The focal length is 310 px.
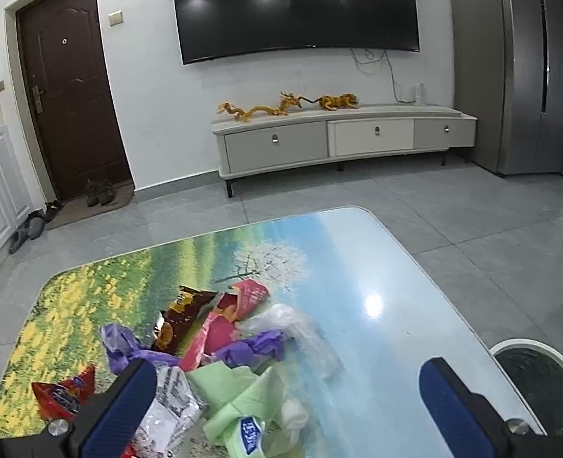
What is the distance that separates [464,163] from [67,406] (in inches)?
102.77

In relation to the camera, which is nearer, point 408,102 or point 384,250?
point 384,250

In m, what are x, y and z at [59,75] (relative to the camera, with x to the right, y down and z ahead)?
(-1.849, -1.363, 1.918)

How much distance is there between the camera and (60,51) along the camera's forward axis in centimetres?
182.7

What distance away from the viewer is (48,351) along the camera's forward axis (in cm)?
30.6

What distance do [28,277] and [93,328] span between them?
1.616 metres

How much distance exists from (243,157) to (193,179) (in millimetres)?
464

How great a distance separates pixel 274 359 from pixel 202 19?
6.168 feet

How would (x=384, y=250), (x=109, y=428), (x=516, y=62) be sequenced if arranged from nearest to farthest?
1. (x=109, y=428)
2. (x=384, y=250)
3. (x=516, y=62)

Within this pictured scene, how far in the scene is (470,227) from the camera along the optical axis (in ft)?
4.309

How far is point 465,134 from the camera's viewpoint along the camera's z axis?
6.443 ft

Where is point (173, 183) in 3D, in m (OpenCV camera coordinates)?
(-0.719, -0.315, 2.010)

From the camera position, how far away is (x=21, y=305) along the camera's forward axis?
1.147 m

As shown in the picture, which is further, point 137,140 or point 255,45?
point 137,140

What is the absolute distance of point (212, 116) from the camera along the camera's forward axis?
186.3 cm

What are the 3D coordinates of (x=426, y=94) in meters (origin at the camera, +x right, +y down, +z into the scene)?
(1.084, -1.055, 2.063)

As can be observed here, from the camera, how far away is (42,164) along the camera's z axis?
2153 mm

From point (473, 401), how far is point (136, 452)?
24.6 cm

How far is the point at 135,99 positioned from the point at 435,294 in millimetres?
1976

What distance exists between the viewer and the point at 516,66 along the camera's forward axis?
141.9 cm

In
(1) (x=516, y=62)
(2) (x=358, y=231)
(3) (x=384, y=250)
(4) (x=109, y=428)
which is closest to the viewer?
(4) (x=109, y=428)

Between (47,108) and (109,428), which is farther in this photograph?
(47,108)

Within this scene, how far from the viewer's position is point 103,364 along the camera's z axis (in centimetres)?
28.8
